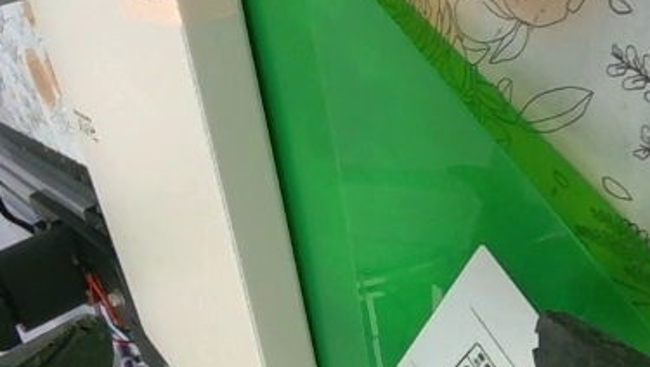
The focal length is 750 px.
Distance of the spot at pixel (125, 345) from the lens?
58.5 centimetres
is the spot at pixel (196, 302) more distant from the lens than the spot at pixel (321, 161)
Yes
Can you tell me which is farther away, the spot at pixel (638, 291) or the spot at pixel (460, 279)?
The spot at pixel (460, 279)
How much further away from here is the spot at pixel (262, 315) than the spot at pixel (456, 18)?
9.0 centimetres
Estimate how far the spot at pixel (196, 302) lies from the spot at pixel (125, 345) in the physical scene.
29.4 centimetres
